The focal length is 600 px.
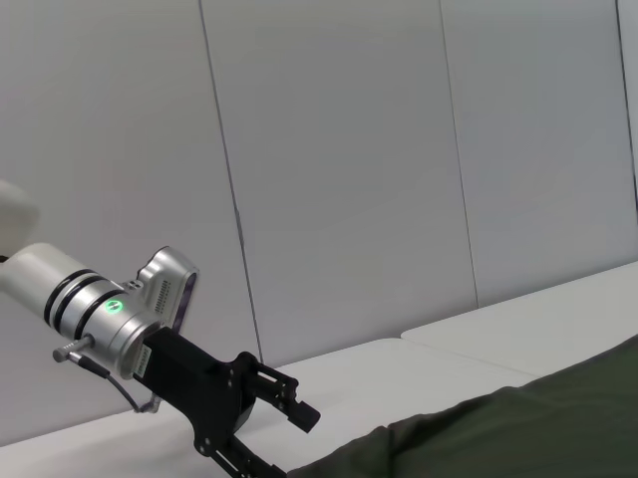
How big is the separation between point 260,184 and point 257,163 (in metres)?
0.03

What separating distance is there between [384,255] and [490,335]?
0.20 metres

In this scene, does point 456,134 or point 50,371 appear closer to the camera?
point 50,371

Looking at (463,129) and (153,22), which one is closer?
(153,22)

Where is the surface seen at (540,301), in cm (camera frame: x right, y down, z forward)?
(34.4, 9.6, 96.9)

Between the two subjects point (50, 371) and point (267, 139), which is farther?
point (267, 139)

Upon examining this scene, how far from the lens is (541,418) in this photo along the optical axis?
1.748 feet

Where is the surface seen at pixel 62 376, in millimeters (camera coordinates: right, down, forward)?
(-317, 164, 736)

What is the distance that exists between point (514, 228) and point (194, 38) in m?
0.60

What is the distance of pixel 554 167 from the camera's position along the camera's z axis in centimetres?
106.5

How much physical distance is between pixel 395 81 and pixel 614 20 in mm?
479

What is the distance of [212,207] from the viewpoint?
2.645ft

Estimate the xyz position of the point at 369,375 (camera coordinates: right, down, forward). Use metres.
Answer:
(0.054, 0.166, 0.741)

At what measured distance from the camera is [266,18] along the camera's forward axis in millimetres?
832

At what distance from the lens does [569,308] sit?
0.90 metres

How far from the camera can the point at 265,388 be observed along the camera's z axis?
458 millimetres

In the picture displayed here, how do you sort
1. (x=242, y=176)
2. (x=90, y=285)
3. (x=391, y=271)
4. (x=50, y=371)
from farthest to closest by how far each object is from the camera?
(x=391, y=271), (x=242, y=176), (x=50, y=371), (x=90, y=285)

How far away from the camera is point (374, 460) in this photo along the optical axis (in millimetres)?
484

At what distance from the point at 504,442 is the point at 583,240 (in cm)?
70.2

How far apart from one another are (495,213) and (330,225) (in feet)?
1.02

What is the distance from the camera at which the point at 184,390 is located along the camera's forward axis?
462 mm

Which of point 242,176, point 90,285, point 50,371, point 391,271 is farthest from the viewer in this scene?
point 391,271

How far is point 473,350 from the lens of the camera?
0.78 meters
